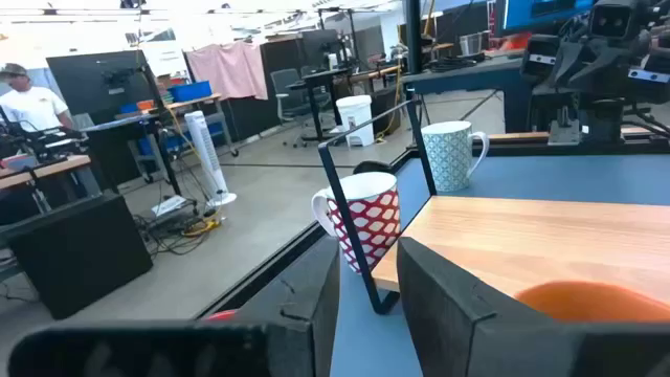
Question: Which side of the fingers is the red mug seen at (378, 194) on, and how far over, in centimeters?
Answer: Right by 3.2 cm.

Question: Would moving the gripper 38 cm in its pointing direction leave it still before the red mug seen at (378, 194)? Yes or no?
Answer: No.

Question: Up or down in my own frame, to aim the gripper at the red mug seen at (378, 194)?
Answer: Down.

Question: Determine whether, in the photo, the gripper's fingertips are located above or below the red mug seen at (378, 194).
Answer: Below.

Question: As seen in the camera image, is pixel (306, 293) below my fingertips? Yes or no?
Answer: Yes.

